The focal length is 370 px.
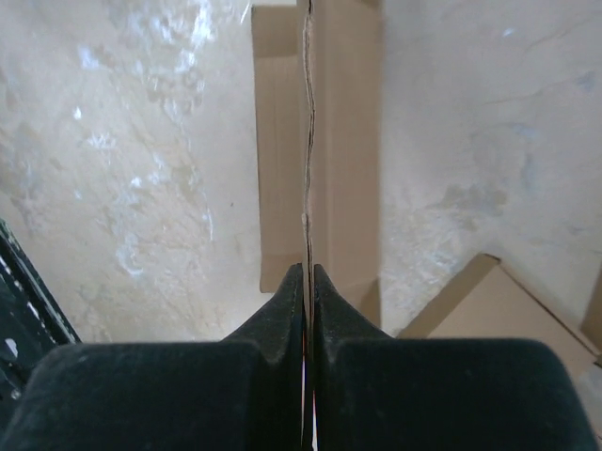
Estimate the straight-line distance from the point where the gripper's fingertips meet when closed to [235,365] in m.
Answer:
0.113

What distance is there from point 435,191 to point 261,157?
0.159 m

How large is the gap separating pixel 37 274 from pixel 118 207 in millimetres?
100

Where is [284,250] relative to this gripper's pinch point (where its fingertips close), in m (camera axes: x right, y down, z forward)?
(-0.020, 0.002, 0.189)

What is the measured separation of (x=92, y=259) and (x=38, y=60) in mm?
178

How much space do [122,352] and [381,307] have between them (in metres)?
0.332

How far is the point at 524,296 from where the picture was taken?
12.52 inches

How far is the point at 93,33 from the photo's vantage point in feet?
1.021

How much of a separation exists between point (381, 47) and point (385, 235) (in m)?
0.165

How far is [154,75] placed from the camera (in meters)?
0.317

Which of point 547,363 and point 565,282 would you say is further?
point 565,282

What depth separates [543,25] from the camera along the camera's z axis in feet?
1.051

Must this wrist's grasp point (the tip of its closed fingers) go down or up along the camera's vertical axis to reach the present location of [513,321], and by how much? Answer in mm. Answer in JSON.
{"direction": "down", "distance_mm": 64}

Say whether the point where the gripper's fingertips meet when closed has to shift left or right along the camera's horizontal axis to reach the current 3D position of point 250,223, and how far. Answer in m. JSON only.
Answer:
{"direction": "left", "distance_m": 0.050}

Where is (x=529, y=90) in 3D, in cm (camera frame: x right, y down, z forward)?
(19.9, -12.5, 32.7)

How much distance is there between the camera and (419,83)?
324mm

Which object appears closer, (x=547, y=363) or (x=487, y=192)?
(x=547, y=363)

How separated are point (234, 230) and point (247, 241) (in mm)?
15

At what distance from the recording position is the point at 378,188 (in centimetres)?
33.3

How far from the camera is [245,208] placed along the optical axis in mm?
333

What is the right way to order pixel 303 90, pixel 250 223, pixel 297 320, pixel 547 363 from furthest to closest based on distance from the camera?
pixel 250 223 > pixel 303 90 > pixel 297 320 > pixel 547 363

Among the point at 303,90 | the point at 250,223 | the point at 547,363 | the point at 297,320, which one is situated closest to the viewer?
the point at 547,363

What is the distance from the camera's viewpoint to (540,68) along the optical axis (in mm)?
325

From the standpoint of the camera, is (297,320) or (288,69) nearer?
(297,320)

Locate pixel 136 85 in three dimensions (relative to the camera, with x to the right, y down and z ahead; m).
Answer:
(-0.148, -0.126, 0.318)

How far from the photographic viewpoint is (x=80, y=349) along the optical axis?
0.114 feet

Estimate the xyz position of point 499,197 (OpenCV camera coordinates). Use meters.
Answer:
(0.177, -0.030, 0.338)
